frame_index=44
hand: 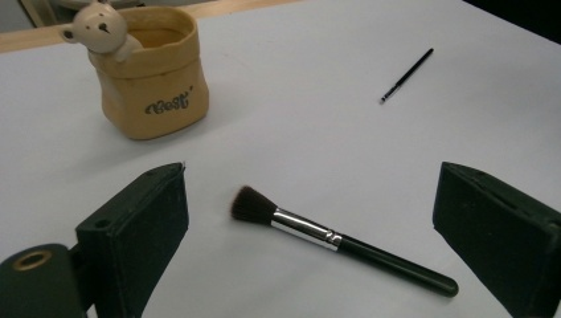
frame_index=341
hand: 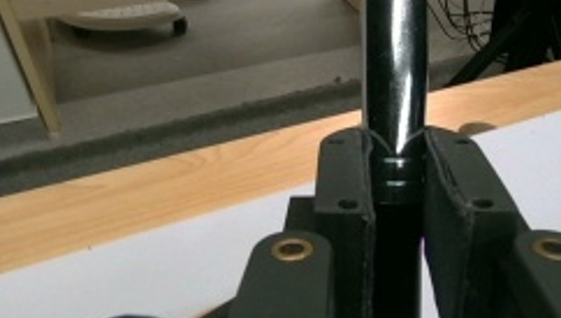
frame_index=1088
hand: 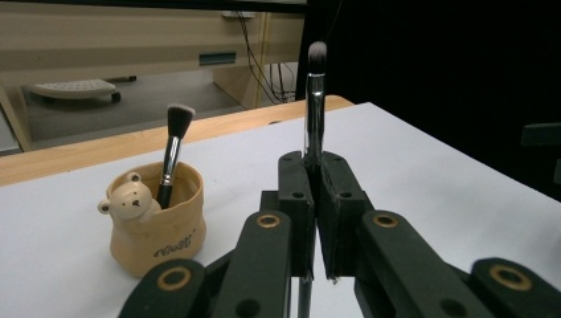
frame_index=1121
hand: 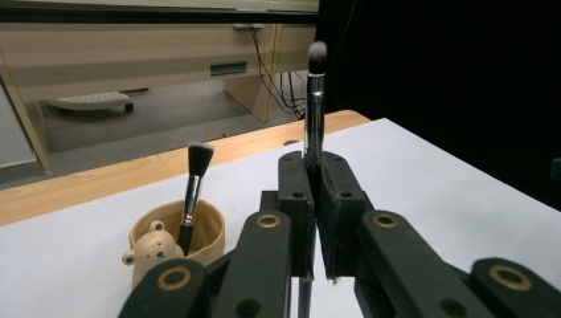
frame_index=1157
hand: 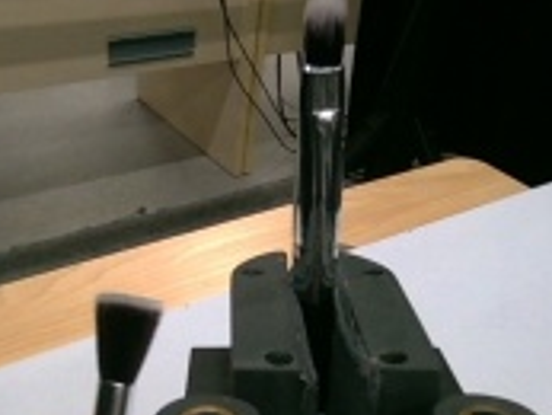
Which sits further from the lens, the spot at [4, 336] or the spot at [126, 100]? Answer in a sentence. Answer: Looking at the spot at [126, 100] and the spot at [4, 336], the one further back is the spot at [126, 100].
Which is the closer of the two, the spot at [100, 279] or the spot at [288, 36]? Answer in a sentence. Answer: Measured from the camera, the closer of the spot at [100, 279] and the spot at [288, 36] is the spot at [100, 279].
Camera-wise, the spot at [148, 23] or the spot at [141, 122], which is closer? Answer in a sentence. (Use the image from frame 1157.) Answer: Comparing the spot at [148, 23] with the spot at [141, 122], the nearer to the camera is the spot at [148, 23].
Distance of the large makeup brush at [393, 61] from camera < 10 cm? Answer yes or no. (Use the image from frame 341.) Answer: Yes
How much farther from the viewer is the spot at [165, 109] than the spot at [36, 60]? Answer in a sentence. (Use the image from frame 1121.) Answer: The spot at [165, 109] sits deeper in the scene than the spot at [36, 60], by 78.8 cm.
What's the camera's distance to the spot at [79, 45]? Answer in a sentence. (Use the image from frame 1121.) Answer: The camera is separated from the spot at [79, 45] by 110.8 cm.
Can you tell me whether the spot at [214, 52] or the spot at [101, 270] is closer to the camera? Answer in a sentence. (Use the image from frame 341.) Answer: Of the spot at [214, 52] and the spot at [101, 270], nearest the camera position is the spot at [101, 270].
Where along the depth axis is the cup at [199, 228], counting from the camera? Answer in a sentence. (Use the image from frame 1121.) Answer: As far as I can tell, the cup at [199, 228] is 28.2 cm from the camera.
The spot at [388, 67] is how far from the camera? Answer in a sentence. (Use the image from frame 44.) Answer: Relative to the camera, the spot at [388, 67] sits at a depth of 33.9 cm.
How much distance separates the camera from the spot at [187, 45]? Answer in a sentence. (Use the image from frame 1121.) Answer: The picture puts the spot at [187, 45] at a depth of 134.2 cm.
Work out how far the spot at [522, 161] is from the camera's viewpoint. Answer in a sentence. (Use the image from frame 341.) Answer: The spot at [522, 161] is at a depth of 40.5 cm.
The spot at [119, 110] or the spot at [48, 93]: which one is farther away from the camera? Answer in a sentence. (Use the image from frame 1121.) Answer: Looking at the spot at [119, 110] and the spot at [48, 93], the one further back is the spot at [119, 110].
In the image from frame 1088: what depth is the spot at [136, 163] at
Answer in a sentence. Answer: The z-distance from the camera to the spot at [136, 163] is 38.5 cm.
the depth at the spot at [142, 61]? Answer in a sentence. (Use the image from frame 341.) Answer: The distance from the camera to the spot at [142, 61] is 171.9 cm.
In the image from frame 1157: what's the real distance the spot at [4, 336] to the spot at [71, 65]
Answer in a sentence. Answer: The segment joining the spot at [4, 336] and the spot at [71, 65] has a length of 112.4 cm.
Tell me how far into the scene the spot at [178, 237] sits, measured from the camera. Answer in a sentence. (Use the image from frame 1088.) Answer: The spot at [178, 237] has a depth from the camera of 25.0 cm.
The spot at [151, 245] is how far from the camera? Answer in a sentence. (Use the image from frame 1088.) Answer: Measured from the camera, the spot at [151, 245] is 23.7 cm away.
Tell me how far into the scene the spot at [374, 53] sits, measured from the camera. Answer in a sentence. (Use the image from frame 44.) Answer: The picture puts the spot at [374, 53] at a depth of 35.8 cm.
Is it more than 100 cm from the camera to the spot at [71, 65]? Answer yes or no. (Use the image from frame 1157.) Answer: Yes
